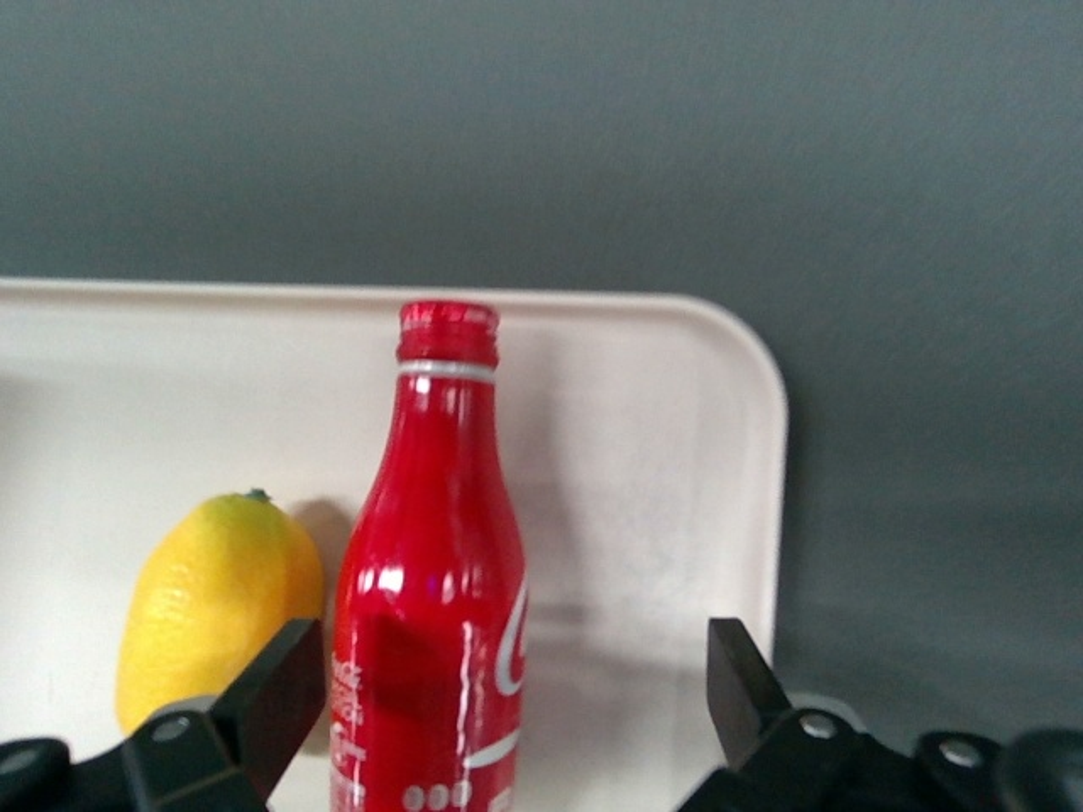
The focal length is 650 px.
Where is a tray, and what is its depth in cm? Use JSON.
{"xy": [153, 398], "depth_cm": 25.1}
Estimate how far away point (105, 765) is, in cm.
9.6
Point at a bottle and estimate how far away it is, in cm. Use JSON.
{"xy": [430, 599], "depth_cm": 16.1}
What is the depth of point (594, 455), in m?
0.215
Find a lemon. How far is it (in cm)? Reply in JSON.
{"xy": [234, 570], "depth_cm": 18.4}
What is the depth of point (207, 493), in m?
0.241
